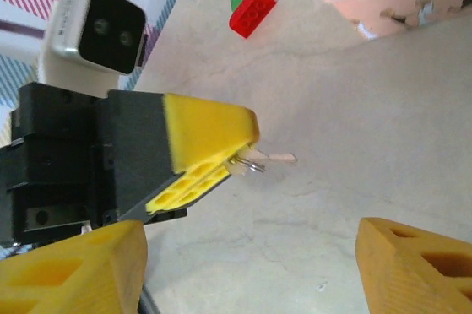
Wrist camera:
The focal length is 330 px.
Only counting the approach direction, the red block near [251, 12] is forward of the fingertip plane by 15 in.
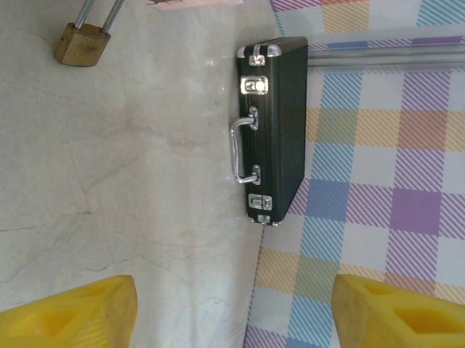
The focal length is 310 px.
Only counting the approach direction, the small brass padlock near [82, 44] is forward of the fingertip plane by 6 in.
